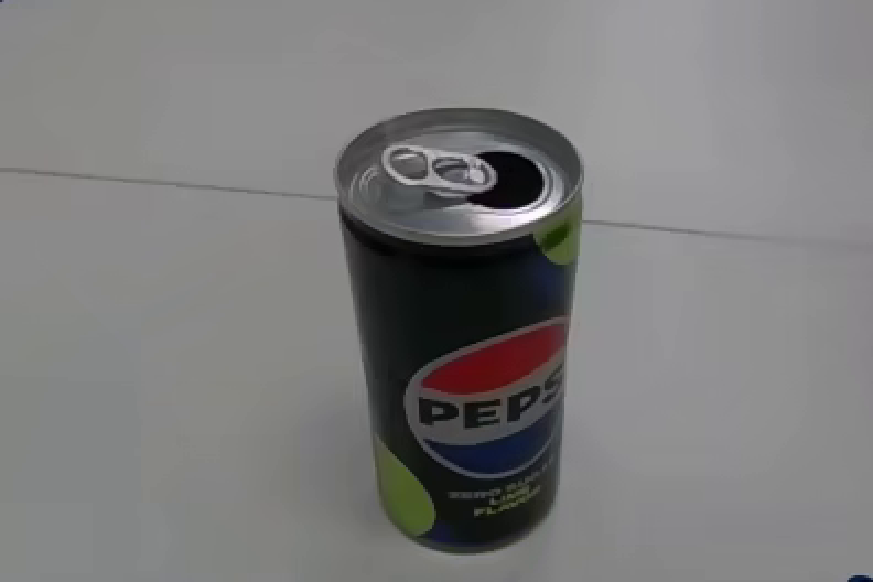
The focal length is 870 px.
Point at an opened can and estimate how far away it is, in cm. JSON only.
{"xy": [461, 329], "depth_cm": 17.9}
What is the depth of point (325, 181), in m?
0.365
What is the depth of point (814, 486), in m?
0.256
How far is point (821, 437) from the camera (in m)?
0.270
